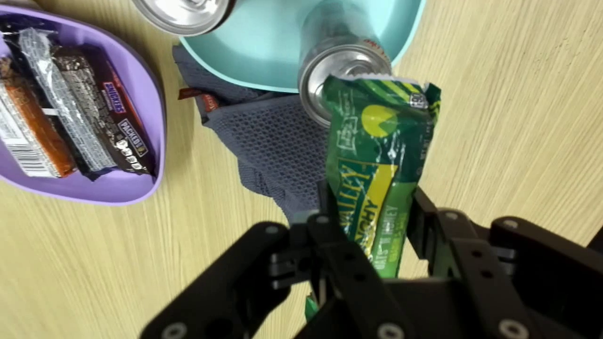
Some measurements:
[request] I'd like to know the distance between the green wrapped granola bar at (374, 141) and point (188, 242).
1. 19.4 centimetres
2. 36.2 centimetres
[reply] 2.
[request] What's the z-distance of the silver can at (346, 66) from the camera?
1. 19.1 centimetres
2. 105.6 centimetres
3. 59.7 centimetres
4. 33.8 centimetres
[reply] 1.
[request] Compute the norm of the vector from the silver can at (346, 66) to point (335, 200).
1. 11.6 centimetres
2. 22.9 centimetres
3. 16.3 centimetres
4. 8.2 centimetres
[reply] 4.
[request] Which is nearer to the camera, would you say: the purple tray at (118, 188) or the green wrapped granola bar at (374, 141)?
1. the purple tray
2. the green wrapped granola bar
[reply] 2.
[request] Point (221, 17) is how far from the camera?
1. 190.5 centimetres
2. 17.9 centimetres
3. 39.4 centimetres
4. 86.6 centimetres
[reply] 2.
